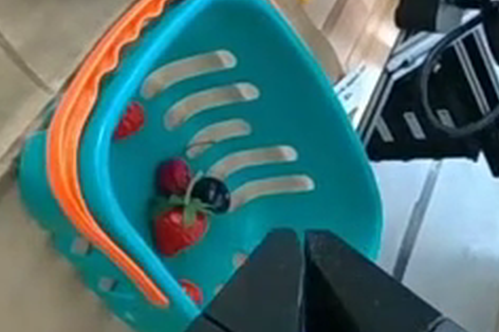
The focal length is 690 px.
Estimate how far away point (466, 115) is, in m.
0.81
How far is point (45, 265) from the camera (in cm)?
35.5
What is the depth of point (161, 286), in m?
0.29
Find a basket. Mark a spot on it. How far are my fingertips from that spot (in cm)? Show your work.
Where the fingertips would meet: pixel (313, 265), depth ≈ 11.0 cm
Basket: pixel (199, 56), depth ≈ 39.6 cm
Forward = object depth - fingertip depth = 39.6 - 11.0 = 28.6 cm
Right of the fingertips ≈ -3.9 cm
Down from the fingertips ≈ -7.1 cm
Distance = √(forward² + right² + down²) = √(28.6² + (-3.9)² + (-7.1)²) = 29.7 cm
